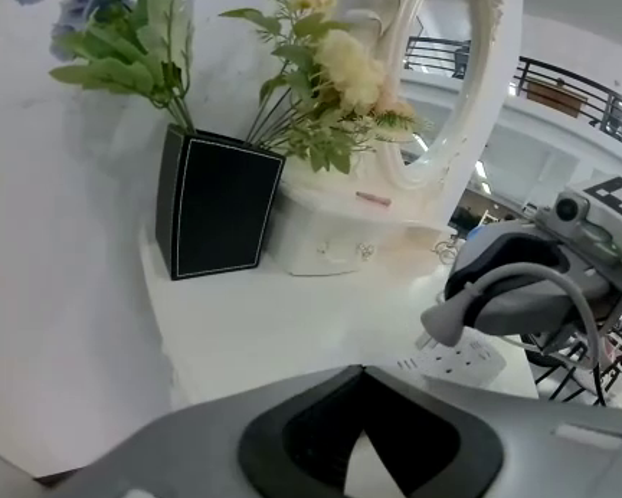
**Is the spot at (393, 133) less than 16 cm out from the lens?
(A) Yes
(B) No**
(B)

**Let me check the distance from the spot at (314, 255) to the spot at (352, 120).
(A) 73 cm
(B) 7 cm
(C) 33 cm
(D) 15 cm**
(D)

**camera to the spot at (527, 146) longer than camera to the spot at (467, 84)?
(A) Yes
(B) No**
(A)

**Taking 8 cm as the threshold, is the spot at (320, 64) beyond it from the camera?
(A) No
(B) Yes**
(B)

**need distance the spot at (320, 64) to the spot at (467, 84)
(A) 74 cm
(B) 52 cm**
(A)

